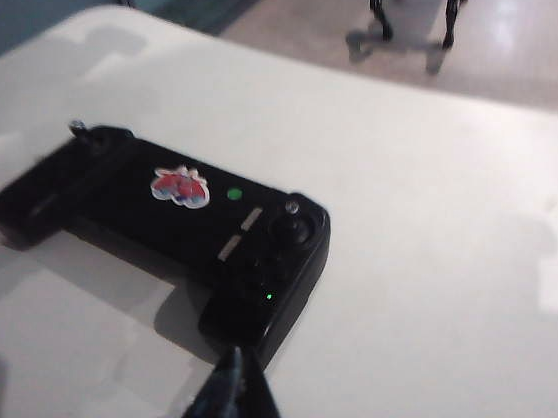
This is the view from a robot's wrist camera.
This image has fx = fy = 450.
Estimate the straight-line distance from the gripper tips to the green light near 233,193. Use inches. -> 8.5 in
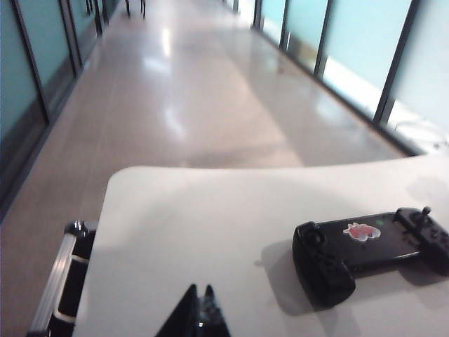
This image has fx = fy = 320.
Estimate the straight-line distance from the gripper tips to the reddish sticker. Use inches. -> 15.9 in
